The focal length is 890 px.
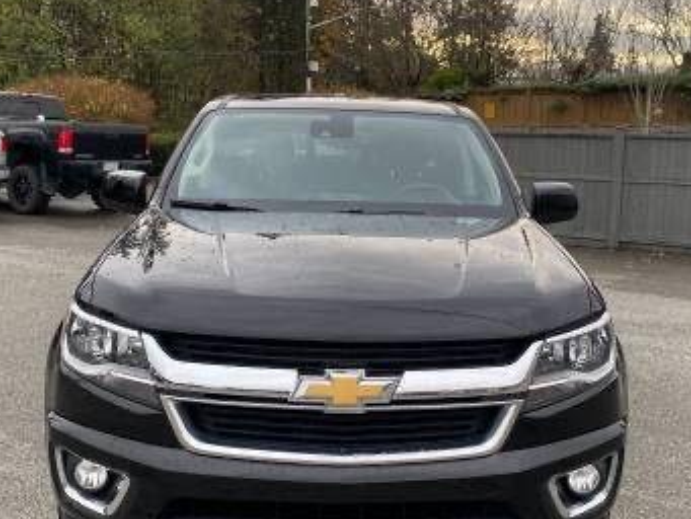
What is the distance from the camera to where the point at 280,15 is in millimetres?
44602

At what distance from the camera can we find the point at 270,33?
147 ft

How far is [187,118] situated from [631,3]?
15.8 meters

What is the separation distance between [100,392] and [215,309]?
0.40 m

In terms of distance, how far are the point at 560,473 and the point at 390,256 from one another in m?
0.87

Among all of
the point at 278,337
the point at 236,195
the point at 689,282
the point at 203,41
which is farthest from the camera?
the point at 203,41

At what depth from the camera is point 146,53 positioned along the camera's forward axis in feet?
94.5

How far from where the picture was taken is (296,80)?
44.3 meters

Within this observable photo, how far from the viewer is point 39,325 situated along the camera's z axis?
6.97 metres

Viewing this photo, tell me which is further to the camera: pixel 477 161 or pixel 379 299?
pixel 477 161

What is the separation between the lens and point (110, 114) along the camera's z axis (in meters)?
21.1

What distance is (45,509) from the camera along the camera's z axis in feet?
12.2

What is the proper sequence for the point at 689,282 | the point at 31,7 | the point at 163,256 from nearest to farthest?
the point at 163,256
the point at 689,282
the point at 31,7

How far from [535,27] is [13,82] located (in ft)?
52.0

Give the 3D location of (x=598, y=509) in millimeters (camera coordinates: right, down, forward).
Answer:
(739, 729, 2603)

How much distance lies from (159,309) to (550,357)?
3.67 feet

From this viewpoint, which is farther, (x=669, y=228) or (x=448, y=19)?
(x=448, y=19)

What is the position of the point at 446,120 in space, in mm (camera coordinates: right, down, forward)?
(500, -685, 4379)

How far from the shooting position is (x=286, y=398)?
7.86 ft

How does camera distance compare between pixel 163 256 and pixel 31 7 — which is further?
pixel 31 7

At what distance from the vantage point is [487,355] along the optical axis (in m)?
2.48

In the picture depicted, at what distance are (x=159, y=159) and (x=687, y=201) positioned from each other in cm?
1339

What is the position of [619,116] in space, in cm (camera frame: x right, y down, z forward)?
(735, -384, 2365)
